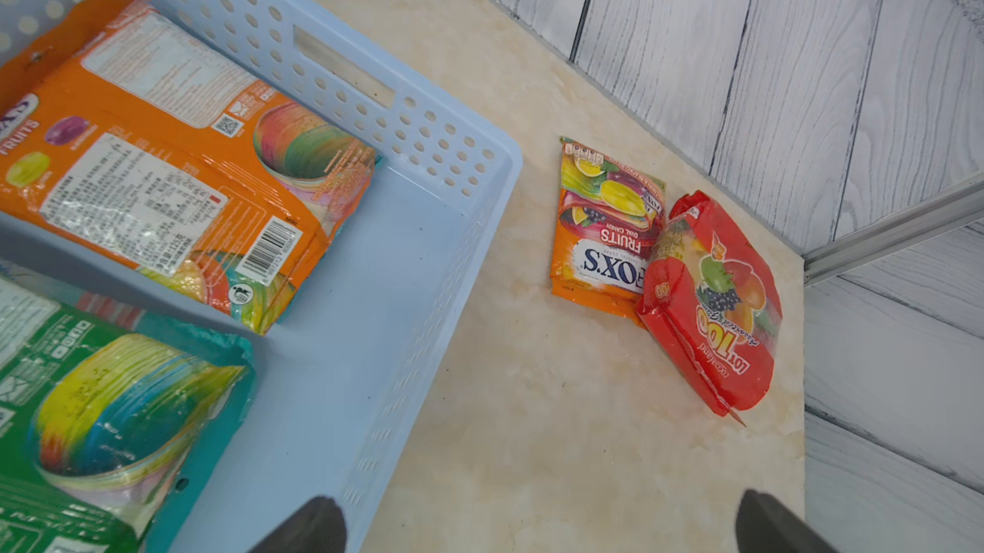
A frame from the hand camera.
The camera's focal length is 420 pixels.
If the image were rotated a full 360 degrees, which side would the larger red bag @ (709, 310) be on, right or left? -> right
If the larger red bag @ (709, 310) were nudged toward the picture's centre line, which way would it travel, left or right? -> left
